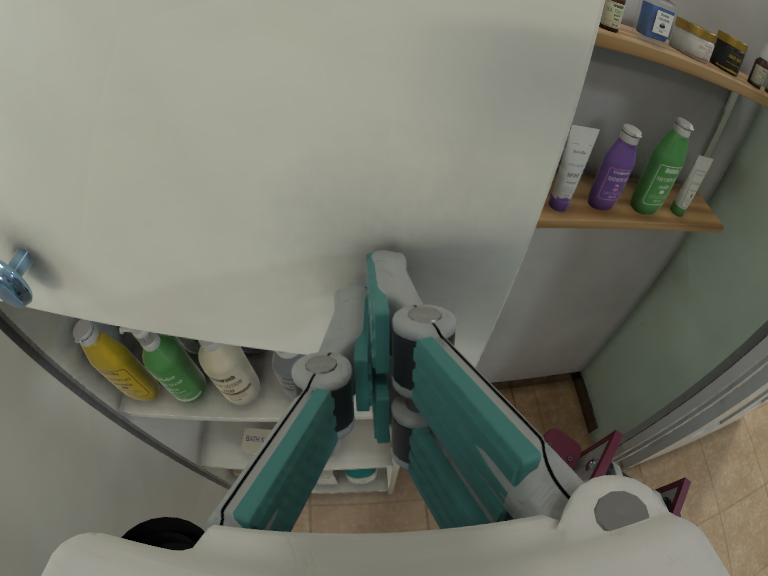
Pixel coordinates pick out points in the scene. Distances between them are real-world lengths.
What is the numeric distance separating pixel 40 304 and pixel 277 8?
0.913ft

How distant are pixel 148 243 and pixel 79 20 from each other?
0.098m

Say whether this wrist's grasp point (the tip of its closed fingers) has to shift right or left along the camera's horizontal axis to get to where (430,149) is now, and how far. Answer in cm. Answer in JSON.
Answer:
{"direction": "right", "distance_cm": 1.8}

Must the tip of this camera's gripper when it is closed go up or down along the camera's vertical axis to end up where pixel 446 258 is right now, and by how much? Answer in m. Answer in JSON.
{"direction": "up", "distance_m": 0.024}

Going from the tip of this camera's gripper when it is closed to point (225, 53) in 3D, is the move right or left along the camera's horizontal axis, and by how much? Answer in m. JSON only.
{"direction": "left", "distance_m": 0.037}

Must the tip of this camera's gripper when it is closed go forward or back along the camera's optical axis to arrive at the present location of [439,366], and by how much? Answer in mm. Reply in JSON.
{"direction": "back", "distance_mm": 58}

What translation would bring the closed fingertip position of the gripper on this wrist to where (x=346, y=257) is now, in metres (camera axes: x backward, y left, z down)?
(-0.012, 0.009, -0.025)

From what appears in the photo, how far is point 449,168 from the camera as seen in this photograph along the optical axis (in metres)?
0.108

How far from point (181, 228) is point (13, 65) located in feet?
0.322

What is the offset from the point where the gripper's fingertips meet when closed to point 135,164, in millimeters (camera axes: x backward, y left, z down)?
(17, 83, -57)

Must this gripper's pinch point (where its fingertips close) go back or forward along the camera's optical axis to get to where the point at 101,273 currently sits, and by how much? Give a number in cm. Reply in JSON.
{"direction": "forward", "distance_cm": 3.8}

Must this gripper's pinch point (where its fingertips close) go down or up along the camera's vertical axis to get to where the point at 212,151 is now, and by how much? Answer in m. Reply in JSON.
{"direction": "up", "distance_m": 0.057}

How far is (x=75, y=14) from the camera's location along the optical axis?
2.66 inches

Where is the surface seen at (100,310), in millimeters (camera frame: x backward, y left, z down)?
(-199, 179, 14)

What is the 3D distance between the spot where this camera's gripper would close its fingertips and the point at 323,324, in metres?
0.055

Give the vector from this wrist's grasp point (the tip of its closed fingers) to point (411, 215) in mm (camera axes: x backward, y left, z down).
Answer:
(6, -13, -37)

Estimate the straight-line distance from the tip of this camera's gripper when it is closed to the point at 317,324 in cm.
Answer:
5.7

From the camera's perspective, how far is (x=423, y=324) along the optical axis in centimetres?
8.4

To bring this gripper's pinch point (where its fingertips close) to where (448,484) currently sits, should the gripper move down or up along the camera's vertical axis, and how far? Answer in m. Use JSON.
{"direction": "down", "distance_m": 0.028}

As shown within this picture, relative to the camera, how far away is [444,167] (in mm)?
108
